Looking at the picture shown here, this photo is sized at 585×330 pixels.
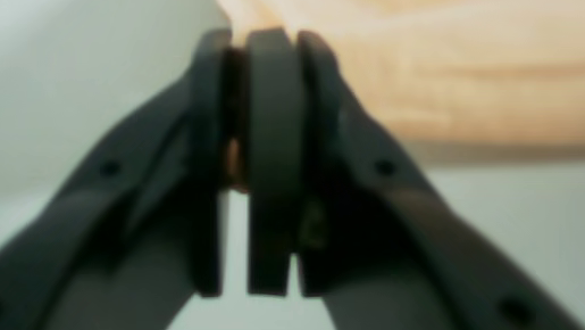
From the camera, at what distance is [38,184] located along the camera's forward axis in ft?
0.829

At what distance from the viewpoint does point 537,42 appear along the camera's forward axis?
0.628 feet

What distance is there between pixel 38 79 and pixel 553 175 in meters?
0.199

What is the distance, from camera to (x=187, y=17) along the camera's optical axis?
0.233 metres

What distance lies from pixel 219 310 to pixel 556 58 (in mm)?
146

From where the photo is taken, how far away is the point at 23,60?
0.252 m

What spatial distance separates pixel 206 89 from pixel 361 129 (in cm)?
2.5

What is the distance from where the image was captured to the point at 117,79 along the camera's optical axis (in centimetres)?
24.2

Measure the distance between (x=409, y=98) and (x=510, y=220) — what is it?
0.054 metres

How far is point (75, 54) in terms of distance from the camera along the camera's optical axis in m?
0.246

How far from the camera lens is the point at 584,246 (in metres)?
0.208

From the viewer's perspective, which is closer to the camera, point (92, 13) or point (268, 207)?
point (268, 207)

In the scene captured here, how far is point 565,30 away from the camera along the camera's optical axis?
0.191 metres

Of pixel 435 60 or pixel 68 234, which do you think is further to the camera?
pixel 435 60

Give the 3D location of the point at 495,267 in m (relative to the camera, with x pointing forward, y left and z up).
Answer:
(0.071, -0.022, -0.011)

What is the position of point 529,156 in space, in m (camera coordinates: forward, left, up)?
(0.204, -0.076, 0.003)

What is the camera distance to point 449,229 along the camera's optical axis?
3.01 inches

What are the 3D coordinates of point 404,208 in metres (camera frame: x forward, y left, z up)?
(0.079, -0.014, -0.005)

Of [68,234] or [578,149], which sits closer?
[68,234]

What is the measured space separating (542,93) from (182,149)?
0.457ft
